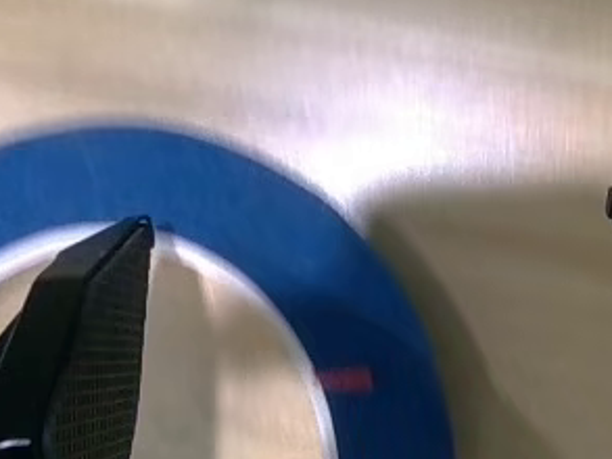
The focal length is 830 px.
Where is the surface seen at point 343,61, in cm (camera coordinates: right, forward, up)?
(0.9, 18.5, 3.8)

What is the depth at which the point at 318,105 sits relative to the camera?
0.19m

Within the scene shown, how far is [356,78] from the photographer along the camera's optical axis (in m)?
0.18

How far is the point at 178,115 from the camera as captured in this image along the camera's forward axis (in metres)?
0.19

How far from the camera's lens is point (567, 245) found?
0.18m

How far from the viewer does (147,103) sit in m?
0.19

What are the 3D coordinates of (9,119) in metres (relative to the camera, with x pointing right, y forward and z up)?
(-0.068, 0.191, 0.025)

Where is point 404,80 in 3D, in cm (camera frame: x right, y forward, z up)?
(2.2, 18.5, 3.4)

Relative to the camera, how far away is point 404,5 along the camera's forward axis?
0.604 feet

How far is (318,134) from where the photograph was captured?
18.6cm

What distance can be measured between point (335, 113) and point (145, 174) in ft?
0.14

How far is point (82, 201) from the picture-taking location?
0.18m

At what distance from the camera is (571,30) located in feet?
0.60
